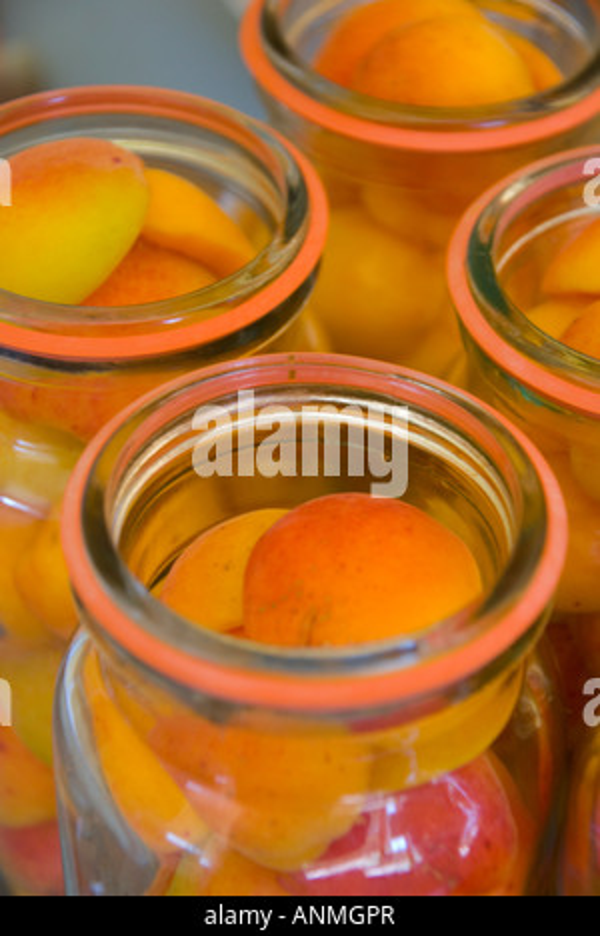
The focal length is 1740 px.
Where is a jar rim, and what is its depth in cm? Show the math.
Pixel: (283, 663)
Edges: (67, 559), (563, 555)
Span in pixels = sqrt((563 - 67)^2 + (559 - 555)^2) = 496 px
Real span ≈ 9.5 cm
Distance = focal length * real span / span in pixels = 1740 * 9.5 / 496 = 33.3 cm
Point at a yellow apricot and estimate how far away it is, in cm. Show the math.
Pixel: (139, 775)
Edges: (85, 665), (191, 845)
Span in pixels = sqrt((191 - 85)^2 + (845 - 665)^2) = 209 px
Real span ≈ 4.4 cm
Distance = focal length * real span / span in pixels = 1740 * 4.4 / 209 = 36.6 cm
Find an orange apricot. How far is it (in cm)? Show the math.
Pixel: (355, 575)
Edges: (247, 587), (475, 561)
Span in pixels = sqrt((475 - 247)^2 + (587 - 561)^2) = 229 px
Real span ≈ 4.7 cm
Distance = focal length * real span / span in pixels = 1740 * 4.7 / 229 = 35.7 cm
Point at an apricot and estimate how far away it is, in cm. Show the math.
Pixel: (433, 843)
Edges: (283, 885), (529, 817)
Span in pixels = sqrt((529 - 283)^2 + (885 - 817)^2) = 255 px
Real span ≈ 5.3 cm
Distance = focal length * real span / span in pixels = 1740 * 5.3 / 255 = 36.2 cm
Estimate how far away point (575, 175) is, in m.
0.457
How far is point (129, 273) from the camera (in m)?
0.443
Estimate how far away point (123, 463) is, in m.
0.370
